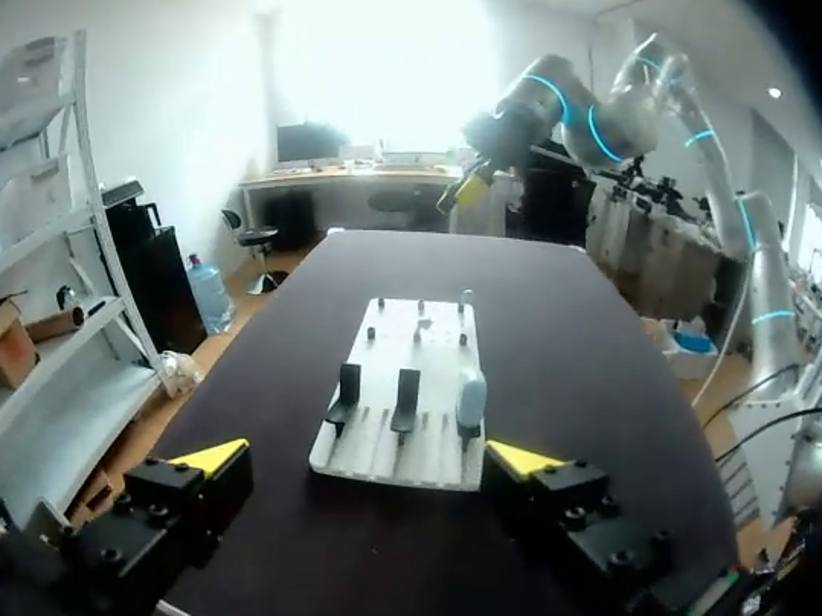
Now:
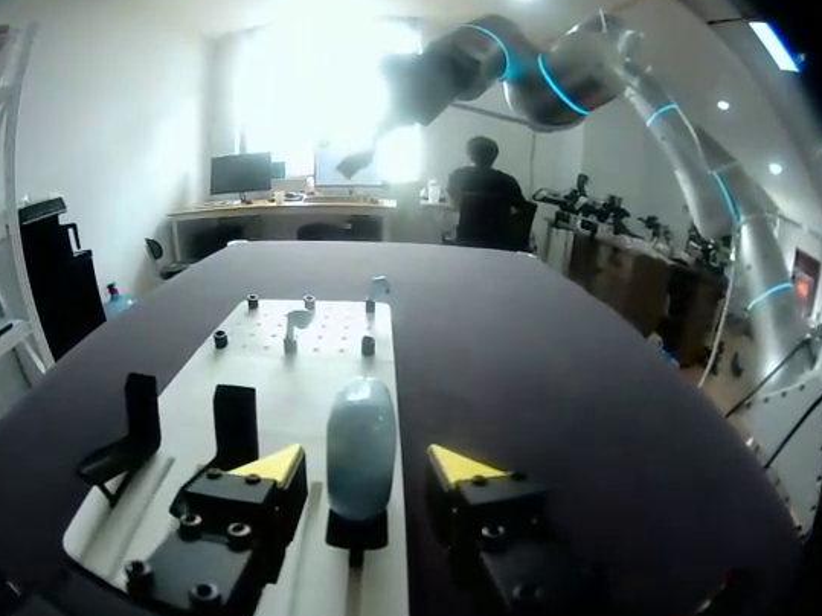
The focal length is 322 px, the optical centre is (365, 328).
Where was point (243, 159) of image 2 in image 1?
[307, 128]
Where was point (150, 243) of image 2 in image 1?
[227, 214]
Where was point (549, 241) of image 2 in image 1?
[607, 213]
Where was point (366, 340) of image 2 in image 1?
[462, 336]
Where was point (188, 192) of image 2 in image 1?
[256, 161]
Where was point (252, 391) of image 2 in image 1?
[418, 373]
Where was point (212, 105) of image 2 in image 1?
[271, 77]
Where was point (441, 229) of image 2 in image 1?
[505, 199]
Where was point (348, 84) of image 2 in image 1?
[406, 53]
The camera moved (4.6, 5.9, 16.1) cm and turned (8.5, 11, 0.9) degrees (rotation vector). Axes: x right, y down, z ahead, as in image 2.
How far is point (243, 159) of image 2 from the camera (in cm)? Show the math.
Match in image 1: (307, 128)
Lens distortion: too large to triangulate
Depth by eye ≈ 220.1 cm
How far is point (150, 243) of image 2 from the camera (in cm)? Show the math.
Match in image 1: (227, 214)
Lens distortion: too large to triangulate
Depth by eye ≈ 152.2 cm
